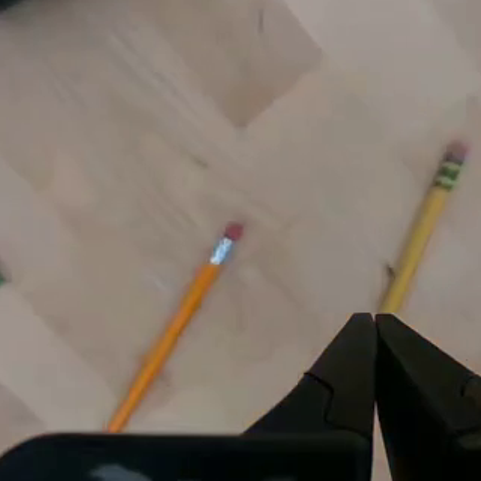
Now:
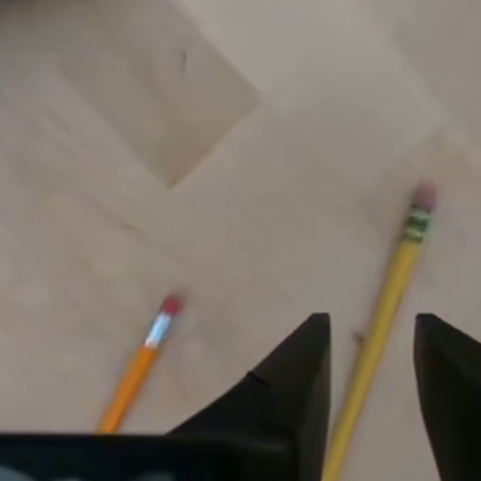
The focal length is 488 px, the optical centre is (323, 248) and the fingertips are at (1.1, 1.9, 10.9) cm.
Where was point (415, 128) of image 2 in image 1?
[454, 93]
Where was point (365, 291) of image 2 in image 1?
[399, 229]
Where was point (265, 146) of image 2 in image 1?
[323, 99]
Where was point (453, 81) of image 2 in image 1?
out of view
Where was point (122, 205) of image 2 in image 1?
[197, 142]
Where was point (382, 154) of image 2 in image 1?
[423, 111]
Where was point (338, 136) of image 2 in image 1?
[387, 93]
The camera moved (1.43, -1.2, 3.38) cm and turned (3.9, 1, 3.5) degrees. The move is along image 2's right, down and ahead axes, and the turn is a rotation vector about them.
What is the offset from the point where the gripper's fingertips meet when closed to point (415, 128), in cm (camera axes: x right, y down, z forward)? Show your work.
Same point in image 1: (454, 93)
Lens distortion: small
Without the rotation = (454, 93) rotated by (-3.9, -1, -3.5) degrees = (434, 122)
Disparity in x = 434 − 415 = 19 px
Pixels from centre = 434 − 323 = 111 px
Depth = (focal length × move right − pixels from centre × move ahead) / disparity = (488 × 1.43 − 111 × 3.38) / 19 = (697.84 − 375.18) / 19 = 322.66 / 19 = 17.0 cm
Right of the camera = (x − centre x) × depth / focal length = (415 − 323) × 17.0 / 488 = 3.2 cm
Down from the camera = (y − centre y) × depth / focal length = (128 − 248) × 17.0 / 488 = -4.2 cm
Offset = (right, down, depth) − fingertips = (3.2, -4.2, 17.0) − (1.1, 1.9, 10.9) = (2.1, -6.1, 6.1) cm
Would closing now pinch that exact spot? no
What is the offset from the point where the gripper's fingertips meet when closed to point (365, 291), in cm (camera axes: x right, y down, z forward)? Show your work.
Same point in image 1: (399, 229)
Lens distortion: small
Without the rotation = (399, 229) rotated by (-3.9, -1, -3.5) degrees = (390, 258)
Disparity in y = 258 − 291 = -33 px
Pixels from centre = 258 − 248 = 10 px
Depth = (focal length × move down − pixels from centre × move ahead) / disparity = (488 × (-1.2) − 10 × 3.38) / (-33) = (-585.6 − 33.8) / (-33) = -619.4 / (-33) = 18.8 cm
Right of the camera = (x − centre x) × depth / focal length = (365 − 323) × 18.8 / 488 = 1.6 cm
Down from the camera = (y − centre y) × depth / focal length = (291 − 248) × 18.8 / 488 = 1.7 cm
Offset = (right, down, depth) − fingertips = (1.6, 1.7, 18.8) − (1.1, 1.9, 10.9) = (0.5, -0.2, 7.9) cm
Would closing now pinch that exact spot? no
